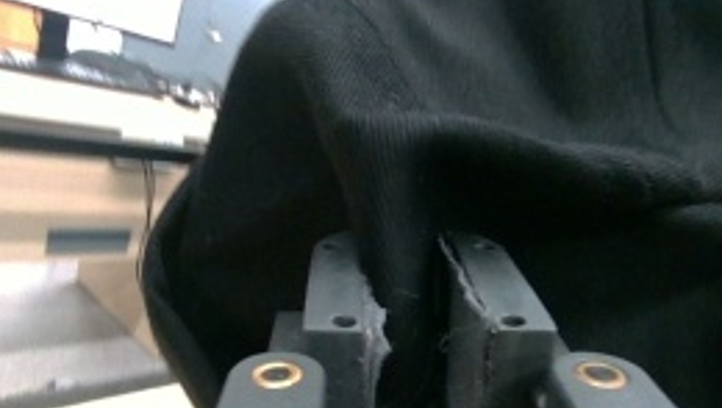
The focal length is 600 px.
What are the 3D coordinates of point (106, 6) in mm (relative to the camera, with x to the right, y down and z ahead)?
(-700, -539, 1670)

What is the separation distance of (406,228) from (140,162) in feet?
4.882

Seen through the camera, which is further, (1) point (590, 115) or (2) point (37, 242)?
(2) point (37, 242)

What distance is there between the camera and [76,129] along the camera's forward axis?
1.206 meters

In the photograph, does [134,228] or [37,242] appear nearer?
[37,242]

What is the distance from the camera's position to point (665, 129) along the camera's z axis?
158 millimetres

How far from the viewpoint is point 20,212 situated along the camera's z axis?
1326 mm

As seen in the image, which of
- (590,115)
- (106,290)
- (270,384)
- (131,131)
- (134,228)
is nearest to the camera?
(270,384)

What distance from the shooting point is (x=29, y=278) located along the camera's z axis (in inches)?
74.54

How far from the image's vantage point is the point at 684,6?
170 millimetres

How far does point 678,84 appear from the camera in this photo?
166 mm

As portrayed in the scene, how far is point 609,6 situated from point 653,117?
32 mm

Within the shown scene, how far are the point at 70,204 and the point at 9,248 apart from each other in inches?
6.49

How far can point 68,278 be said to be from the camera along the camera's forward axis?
1.969 m

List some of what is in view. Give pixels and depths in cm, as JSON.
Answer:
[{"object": "black hat", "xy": [612, 123], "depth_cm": 15.8}]

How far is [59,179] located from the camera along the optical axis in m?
1.357

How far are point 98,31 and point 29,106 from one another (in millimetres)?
567

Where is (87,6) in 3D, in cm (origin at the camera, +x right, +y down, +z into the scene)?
(-73.8, -52.9, 163.5)
